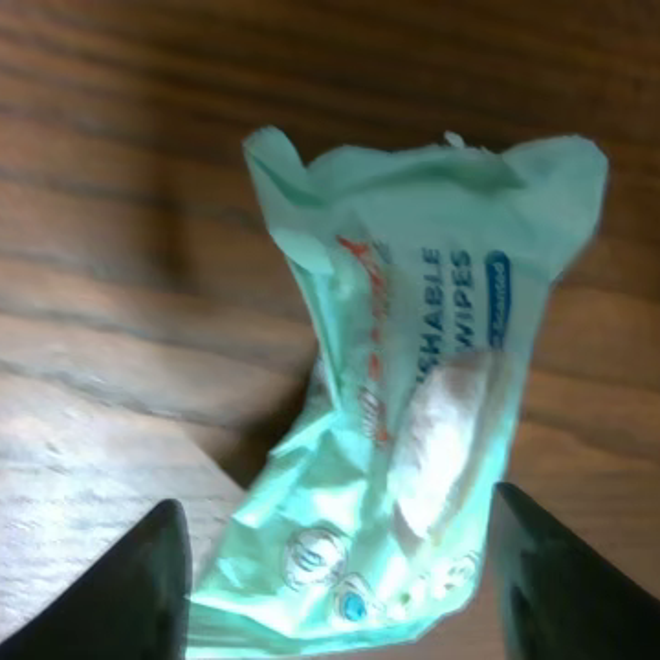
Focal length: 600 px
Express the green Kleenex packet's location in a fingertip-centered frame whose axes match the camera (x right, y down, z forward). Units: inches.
0.7, -2.0, 0.3
